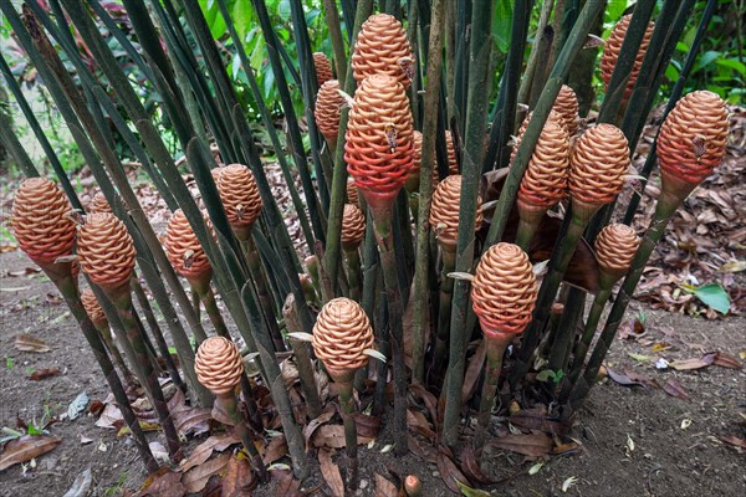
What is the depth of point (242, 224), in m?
1.044
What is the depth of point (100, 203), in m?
1.290
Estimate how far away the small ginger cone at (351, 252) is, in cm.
115.6
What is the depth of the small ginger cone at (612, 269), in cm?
100.1
